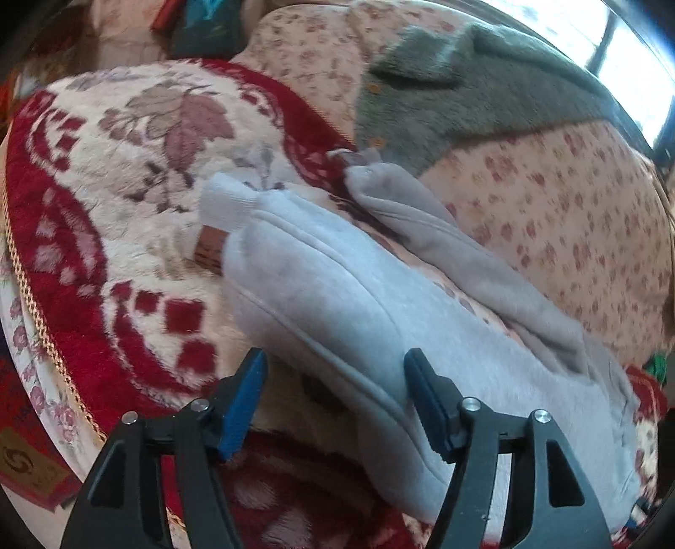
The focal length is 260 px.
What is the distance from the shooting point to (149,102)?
0.189 m

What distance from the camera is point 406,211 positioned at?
30.1 cm

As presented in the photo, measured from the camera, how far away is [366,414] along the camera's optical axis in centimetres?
10.2

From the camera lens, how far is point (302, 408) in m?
0.138

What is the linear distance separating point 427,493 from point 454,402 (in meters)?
0.063

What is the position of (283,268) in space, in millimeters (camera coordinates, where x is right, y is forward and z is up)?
(-25, 123, 7)

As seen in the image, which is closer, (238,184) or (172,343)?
(172,343)

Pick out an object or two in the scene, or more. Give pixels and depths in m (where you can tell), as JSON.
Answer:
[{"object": "floral cushion", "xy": [569, 210]}, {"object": "grey fleece jacket", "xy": [484, 85], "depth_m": 0.313}]

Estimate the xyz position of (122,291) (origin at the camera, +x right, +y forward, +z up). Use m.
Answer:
(-0.158, 0.144, -0.006)

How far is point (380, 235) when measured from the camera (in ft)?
1.091

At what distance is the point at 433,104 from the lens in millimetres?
341

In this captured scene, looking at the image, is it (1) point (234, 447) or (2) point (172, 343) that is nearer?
(1) point (234, 447)

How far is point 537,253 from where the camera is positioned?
0.376 m

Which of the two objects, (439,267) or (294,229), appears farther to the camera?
(439,267)

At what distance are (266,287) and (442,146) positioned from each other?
0.402 m

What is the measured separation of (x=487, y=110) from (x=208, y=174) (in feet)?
1.506

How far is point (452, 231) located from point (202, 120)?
1.146 ft

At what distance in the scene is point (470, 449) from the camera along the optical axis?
5.4 centimetres
